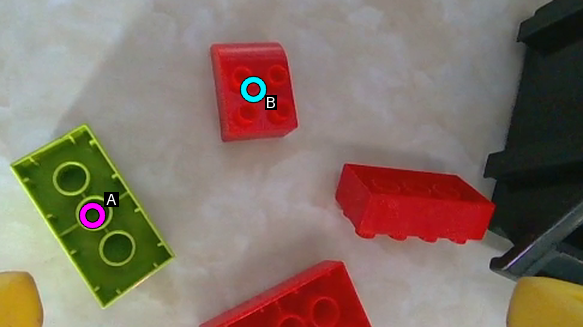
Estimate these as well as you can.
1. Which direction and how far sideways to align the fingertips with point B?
0.9 cm left
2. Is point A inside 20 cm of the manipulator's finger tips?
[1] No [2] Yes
2
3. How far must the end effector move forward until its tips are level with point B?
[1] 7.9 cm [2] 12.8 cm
2
